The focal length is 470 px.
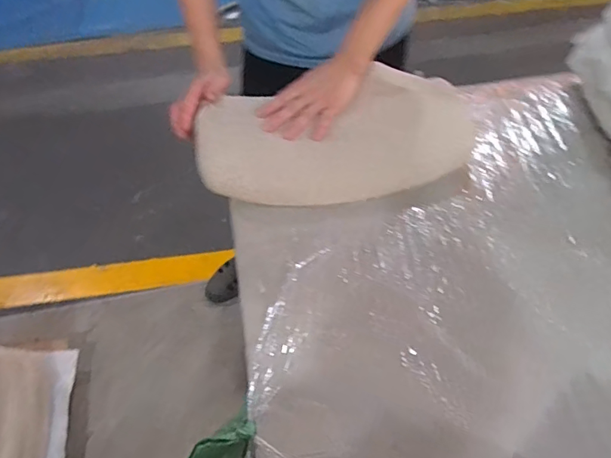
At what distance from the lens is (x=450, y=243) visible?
71.7 cm

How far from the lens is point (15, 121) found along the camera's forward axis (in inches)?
71.11

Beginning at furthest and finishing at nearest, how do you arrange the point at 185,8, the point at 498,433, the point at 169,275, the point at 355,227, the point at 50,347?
the point at 169,275 → the point at 50,347 → the point at 185,8 → the point at 355,227 → the point at 498,433

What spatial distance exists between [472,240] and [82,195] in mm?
1610

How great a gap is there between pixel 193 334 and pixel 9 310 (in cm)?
60.1

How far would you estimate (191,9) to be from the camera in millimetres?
882

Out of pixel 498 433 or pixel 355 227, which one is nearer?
pixel 498 433

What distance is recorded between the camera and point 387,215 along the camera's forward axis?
72.7cm

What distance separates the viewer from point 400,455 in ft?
1.84

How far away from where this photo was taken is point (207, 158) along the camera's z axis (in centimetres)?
71.2

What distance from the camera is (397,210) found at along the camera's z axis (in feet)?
2.39

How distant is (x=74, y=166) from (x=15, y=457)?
111.2cm

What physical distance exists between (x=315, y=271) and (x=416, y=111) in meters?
0.31

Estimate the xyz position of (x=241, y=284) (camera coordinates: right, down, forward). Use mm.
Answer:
(-95, 81, 694)

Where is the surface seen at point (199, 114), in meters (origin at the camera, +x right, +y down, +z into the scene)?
(-0.178, -0.193, 0.790)

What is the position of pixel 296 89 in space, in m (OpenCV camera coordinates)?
(-0.015, -0.235, 0.789)

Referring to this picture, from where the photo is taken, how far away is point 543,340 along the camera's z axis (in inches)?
24.66

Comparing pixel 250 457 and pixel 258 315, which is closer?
pixel 250 457

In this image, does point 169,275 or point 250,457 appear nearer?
point 250,457

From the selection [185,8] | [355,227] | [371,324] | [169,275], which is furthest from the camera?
[169,275]

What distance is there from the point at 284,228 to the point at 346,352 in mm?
213

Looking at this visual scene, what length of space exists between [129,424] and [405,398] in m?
1.02

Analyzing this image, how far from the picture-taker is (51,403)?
1.20 meters
